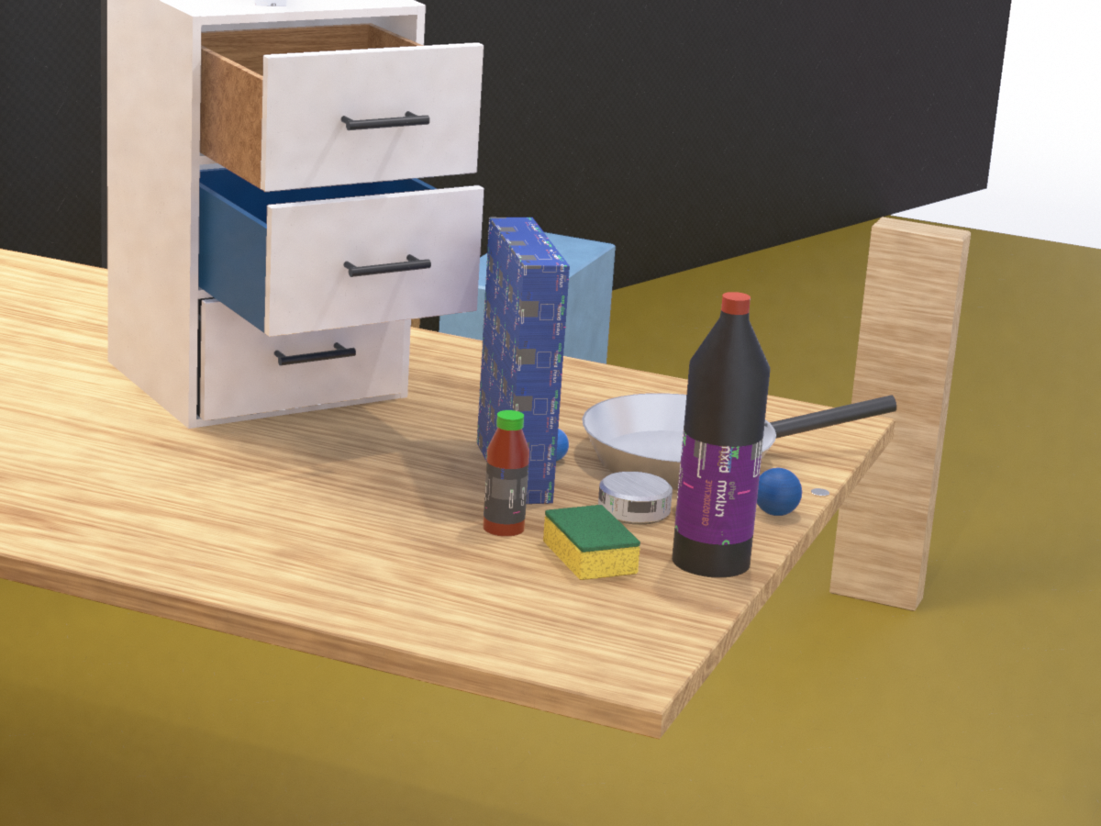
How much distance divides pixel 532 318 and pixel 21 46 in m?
2.368

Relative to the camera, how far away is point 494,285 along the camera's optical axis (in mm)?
2775

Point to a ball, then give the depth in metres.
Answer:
[778, 492], 2.709 metres

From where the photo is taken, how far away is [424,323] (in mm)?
5799

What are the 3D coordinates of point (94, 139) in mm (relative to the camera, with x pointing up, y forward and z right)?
(571, 4877, -956)

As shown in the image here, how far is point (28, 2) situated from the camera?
4660mm

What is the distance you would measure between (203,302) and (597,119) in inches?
131.79

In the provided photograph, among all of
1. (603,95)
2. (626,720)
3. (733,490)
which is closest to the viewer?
(626,720)

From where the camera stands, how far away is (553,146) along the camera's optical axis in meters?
5.975

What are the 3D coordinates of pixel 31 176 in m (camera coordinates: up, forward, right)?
(0.485, 4.785, -1.066)

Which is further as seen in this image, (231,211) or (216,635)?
(216,635)

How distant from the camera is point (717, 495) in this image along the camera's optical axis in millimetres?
2531

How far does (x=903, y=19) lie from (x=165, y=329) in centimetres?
450.7

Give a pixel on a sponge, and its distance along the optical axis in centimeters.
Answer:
(591,541), 253.6 centimeters

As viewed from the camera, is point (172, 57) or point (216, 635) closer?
point (172, 57)

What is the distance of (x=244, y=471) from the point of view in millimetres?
2766

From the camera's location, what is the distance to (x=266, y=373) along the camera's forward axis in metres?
2.904

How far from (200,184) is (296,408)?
32.4cm

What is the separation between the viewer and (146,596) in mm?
2447
